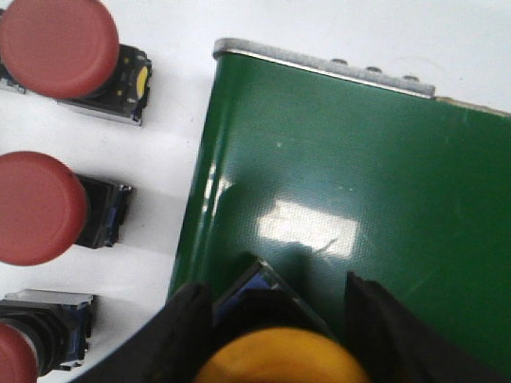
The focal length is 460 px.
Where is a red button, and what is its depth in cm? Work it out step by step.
Location: (30, 204)
Opposite edges: (29, 152), (29, 264)
Span in the image = 264 − 152 = 112 px
True span ≈ 3.7 cm
Depth = focal length × true span ÷ span in the image = 460 × 3.7 ÷ 112 = 15.2 cm
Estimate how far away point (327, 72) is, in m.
0.166
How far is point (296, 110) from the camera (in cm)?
16.7
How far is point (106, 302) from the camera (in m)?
0.231
